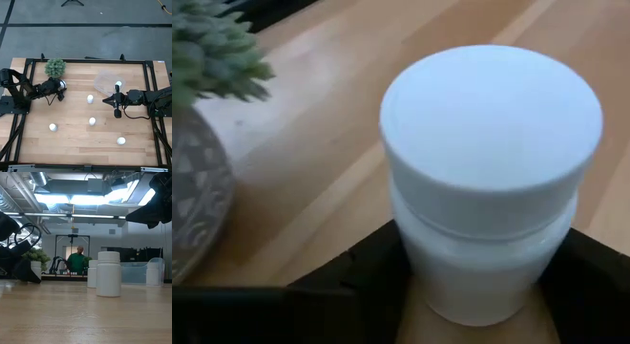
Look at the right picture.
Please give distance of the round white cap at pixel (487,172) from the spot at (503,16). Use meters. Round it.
0.21 meters
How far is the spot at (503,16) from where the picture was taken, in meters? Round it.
0.21 meters
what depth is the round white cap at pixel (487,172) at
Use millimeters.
44 millimeters
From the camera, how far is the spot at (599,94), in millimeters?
148 millimeters
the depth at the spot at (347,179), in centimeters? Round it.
14 centimeters
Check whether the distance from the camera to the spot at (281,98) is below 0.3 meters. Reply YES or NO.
YES
